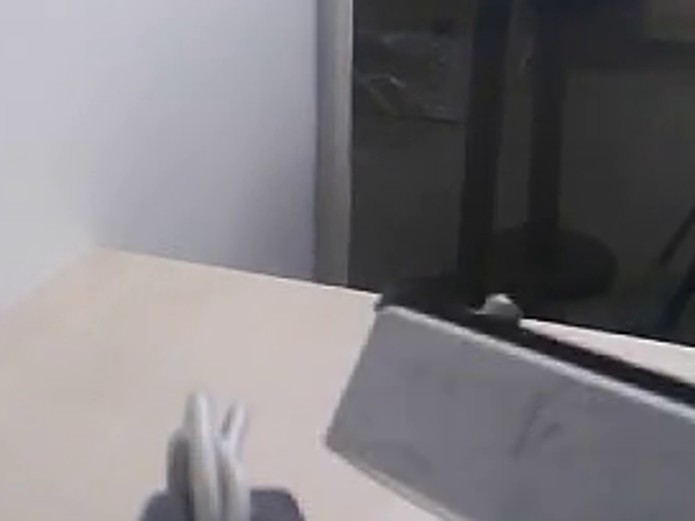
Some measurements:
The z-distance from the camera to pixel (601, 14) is 278 cm.
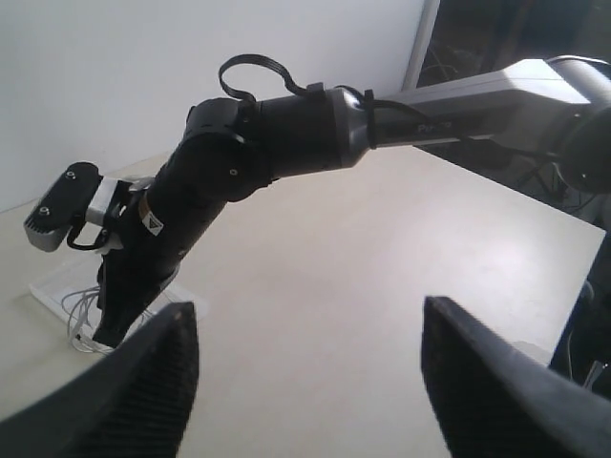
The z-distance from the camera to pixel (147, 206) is 40 cm.
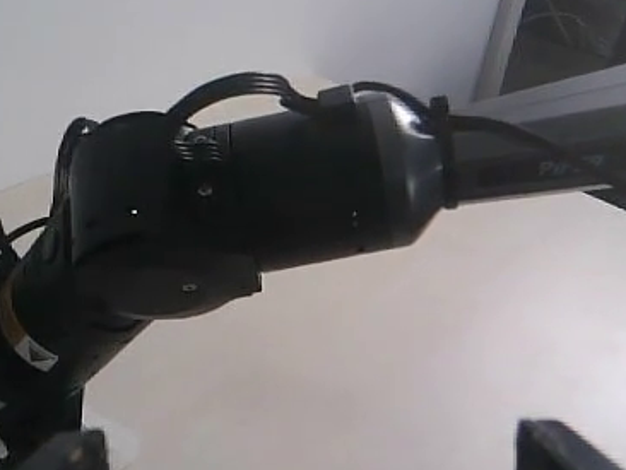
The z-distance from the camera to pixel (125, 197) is 32 cm.
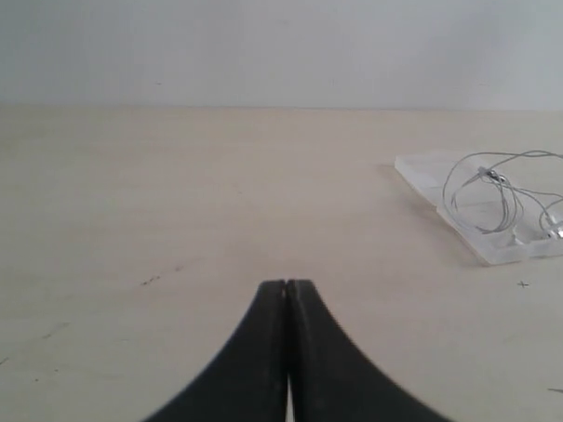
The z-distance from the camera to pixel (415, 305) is 38 cm.
